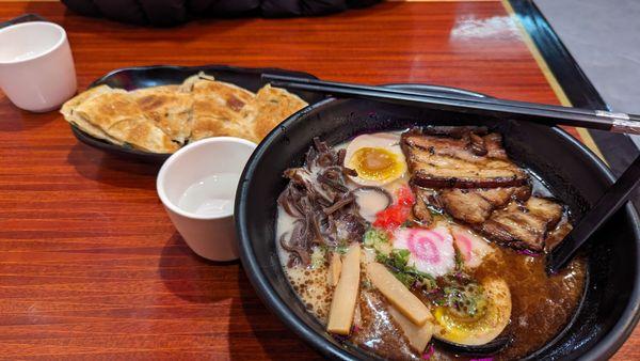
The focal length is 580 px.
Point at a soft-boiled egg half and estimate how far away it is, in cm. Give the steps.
Position in the image: (376, 158)
Edge pixels: (345, 158), (405, 161)
Size in pixels = √((405 − 345)² + (161 − 158)²) = 60 px
Actual size ≈ 4.2 cm
Distance from the camera = focal length × actual size ÷ size in pixels = 580 × 4.2 ÷ 60 = 40.6 cm
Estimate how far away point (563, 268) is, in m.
0.341
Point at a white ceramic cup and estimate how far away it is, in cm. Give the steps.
Position in the image: (193, 173)
Edge pixels: (203, 256), (206, 139)
Size in pixels = √((206 − 203)² + (256 − 139)²) = 117 px
Actual size ≈ 7.6 cm
Distance from the camera = focal length × actual size ÷ size in pixels = 580 × 7.6 ÷ 117 = 37.7 cm
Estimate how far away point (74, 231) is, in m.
0.400
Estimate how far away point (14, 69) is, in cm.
45.6
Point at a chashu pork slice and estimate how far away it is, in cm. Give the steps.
Position in the image: (460, 161)
Edge pixels: (404, 153), (526, 173)
Size in pixels = √((526 − 404)² + (173 − 153)²) = 124 px
Actual size ≈ 8.3 cm
Distance from the camera = focal length × actual size ÷ size in pixels = 580 × 8.3 ÷ 124 = 38.8 cm
